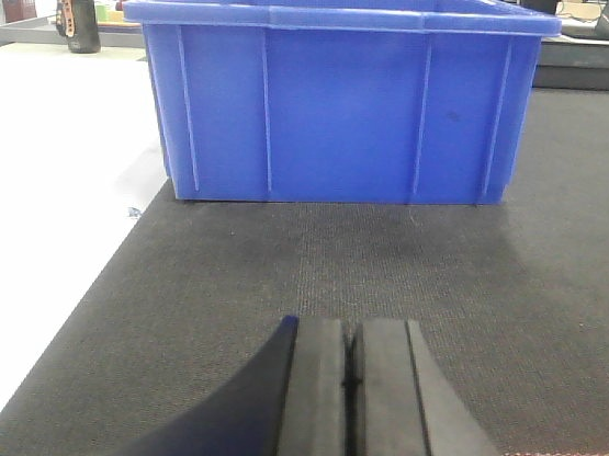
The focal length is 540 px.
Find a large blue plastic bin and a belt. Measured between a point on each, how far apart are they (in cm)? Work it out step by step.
Large blue plastic bin: at (339, 104), depth ≈ 46.1 cm
Belt: at (549, 274), depth ≈ 40.3 cm
Offset in the image plane ≈ 21.0 cm
Depth offset = 46.1 − 40.3 = 5.8 cm
Straight-line distance = √(offset in the image plane² + depth offset²) = √(21.0² + 5.8²) = 21.8 cm
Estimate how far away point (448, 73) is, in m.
0.452
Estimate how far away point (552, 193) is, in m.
0.542
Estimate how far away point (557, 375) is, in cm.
30.2
